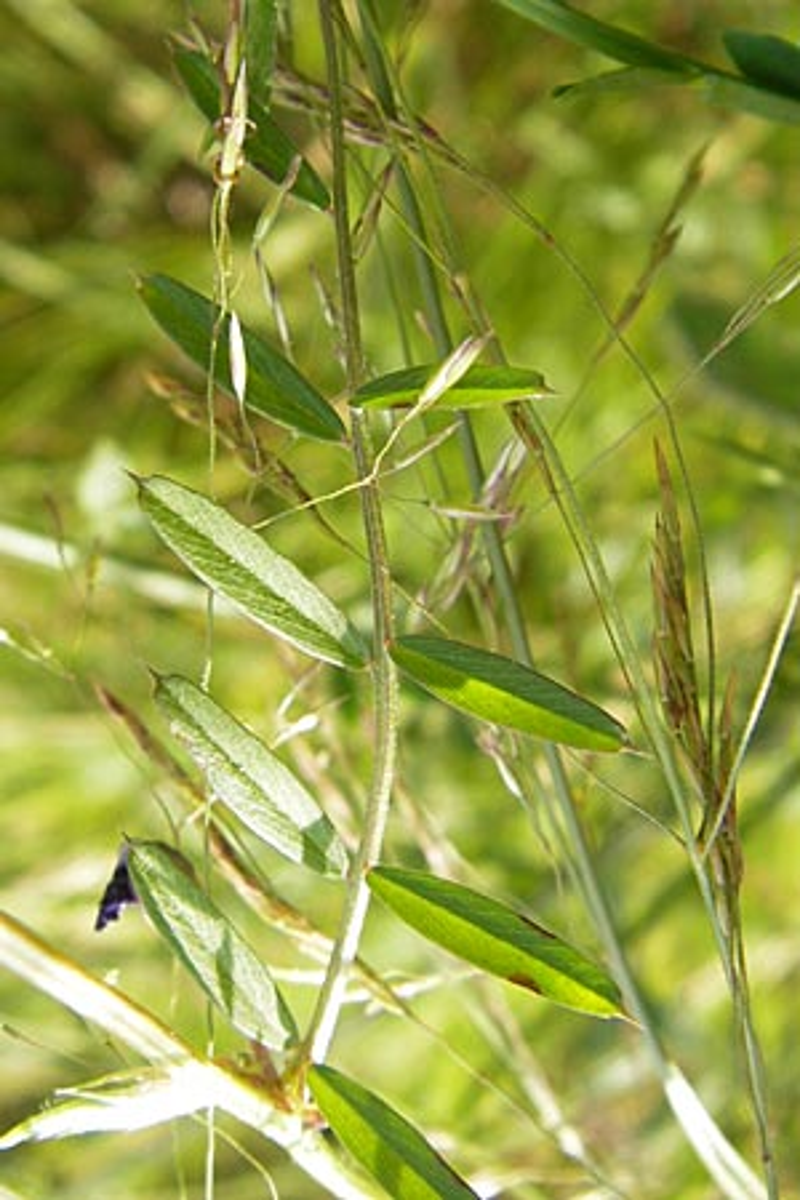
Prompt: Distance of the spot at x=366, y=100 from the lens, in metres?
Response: Approximately 0.210 metres.

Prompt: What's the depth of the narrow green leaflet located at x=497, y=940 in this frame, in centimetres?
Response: Depth: 19.1 centimetres.

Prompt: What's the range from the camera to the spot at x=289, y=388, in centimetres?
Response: It's about 20.4 centimetres away.

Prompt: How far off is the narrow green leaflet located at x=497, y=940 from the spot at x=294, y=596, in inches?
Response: ~1.2 inches

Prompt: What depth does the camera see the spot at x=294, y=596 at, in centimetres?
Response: It's about 19.6 centimetres away.

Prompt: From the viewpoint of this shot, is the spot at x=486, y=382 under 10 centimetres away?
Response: nope

